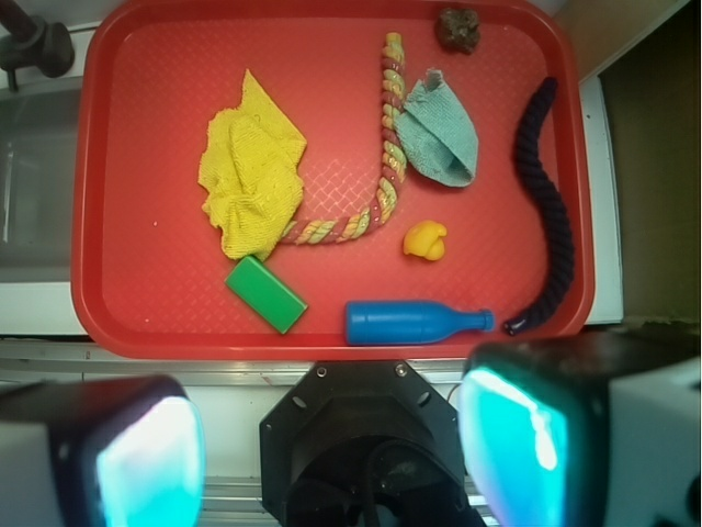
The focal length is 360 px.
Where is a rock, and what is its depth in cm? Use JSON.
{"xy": [456, 29], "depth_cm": 27.9}
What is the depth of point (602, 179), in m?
0.30
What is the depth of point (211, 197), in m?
0.28
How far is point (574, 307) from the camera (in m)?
0.28
